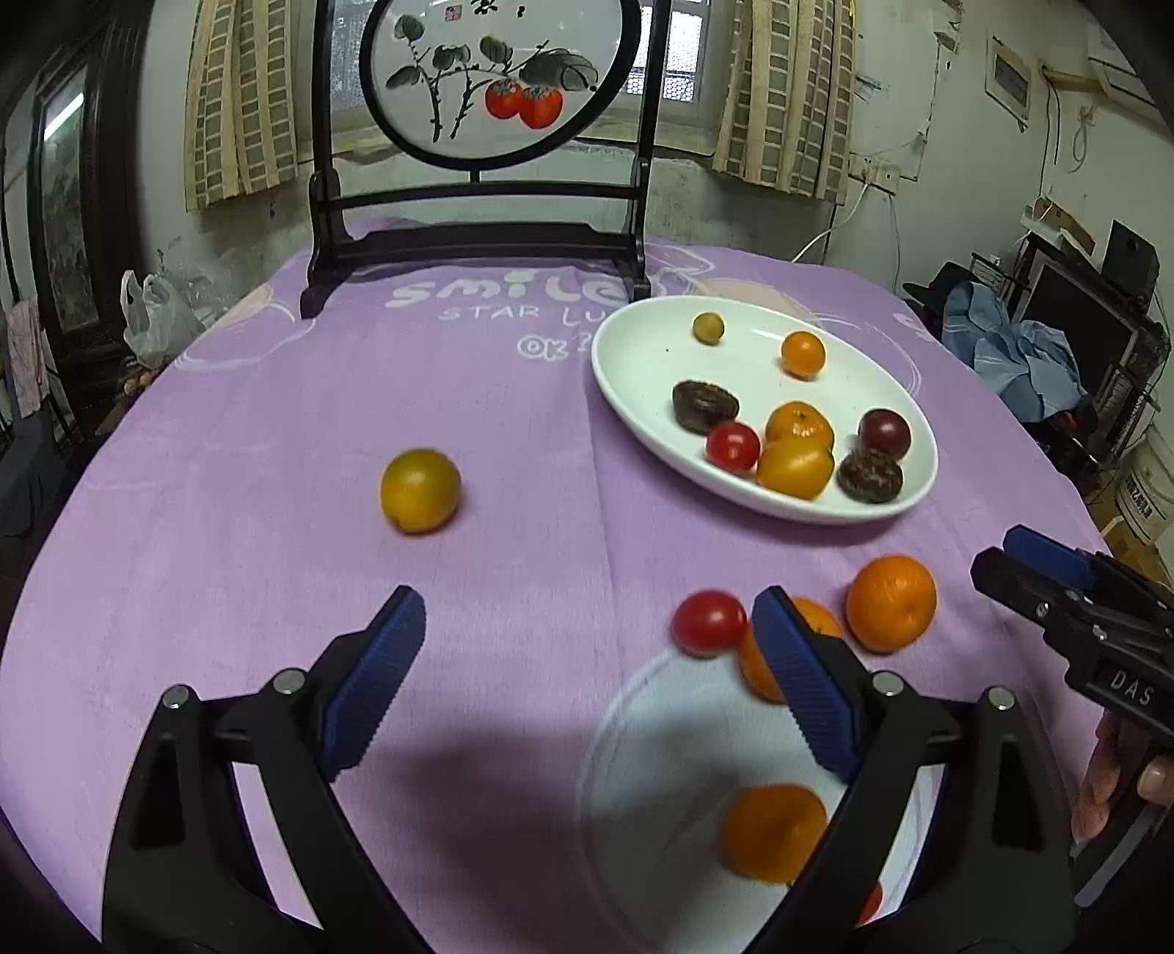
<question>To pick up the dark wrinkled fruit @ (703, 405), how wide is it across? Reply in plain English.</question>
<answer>It measures about 38 mm.</answer>
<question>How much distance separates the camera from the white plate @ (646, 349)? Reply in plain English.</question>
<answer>333 mm from the camera.</answer>
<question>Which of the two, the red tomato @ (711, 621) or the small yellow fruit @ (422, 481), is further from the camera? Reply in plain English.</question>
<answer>The small yellow fruit sits farther back.</answer>
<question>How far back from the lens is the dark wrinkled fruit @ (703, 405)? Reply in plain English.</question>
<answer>It's roughly 254 mm from the lens.</answer>
